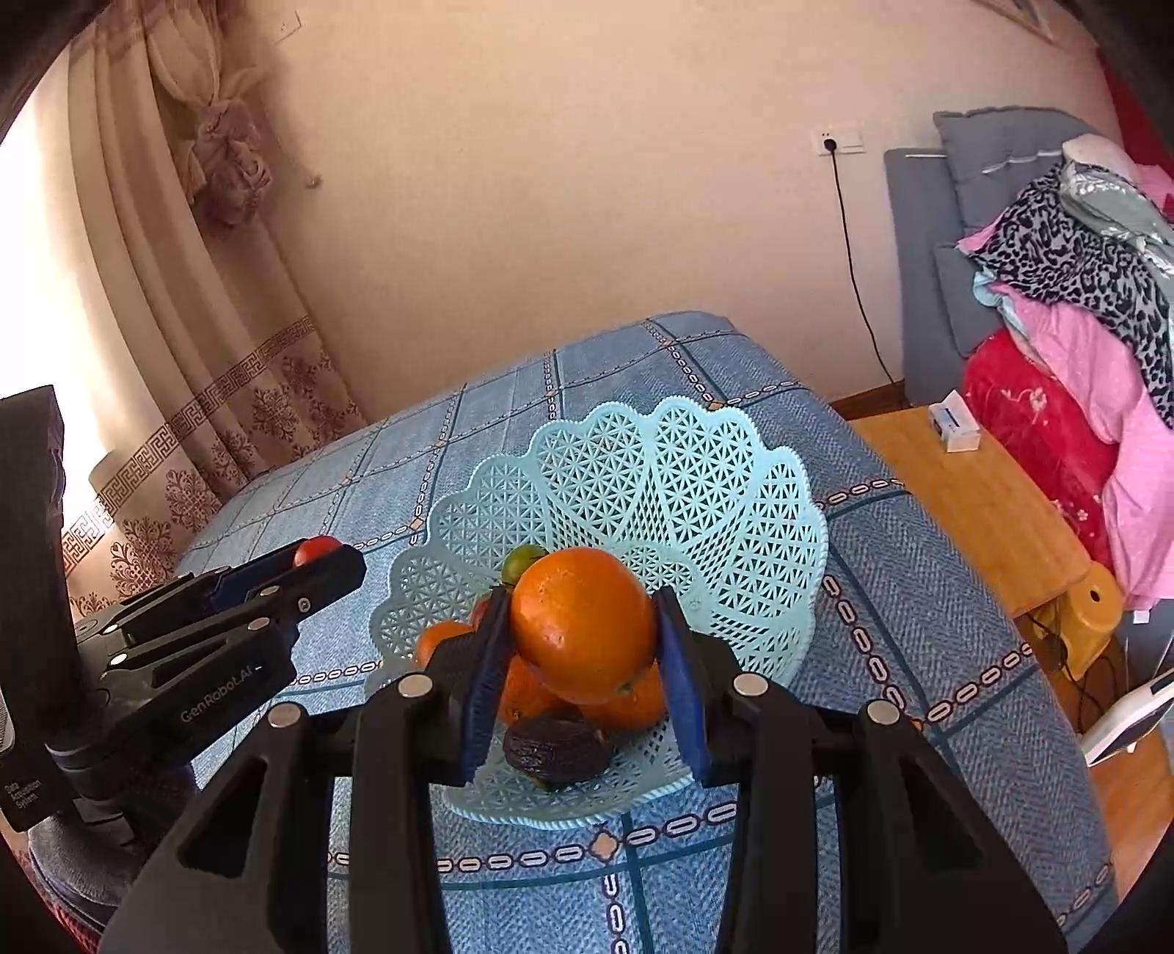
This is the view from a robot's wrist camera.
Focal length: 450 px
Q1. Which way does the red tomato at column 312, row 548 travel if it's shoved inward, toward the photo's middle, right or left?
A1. right

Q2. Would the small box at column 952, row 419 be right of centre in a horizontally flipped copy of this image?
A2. no

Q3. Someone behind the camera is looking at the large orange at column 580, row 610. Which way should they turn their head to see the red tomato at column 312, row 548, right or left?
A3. left

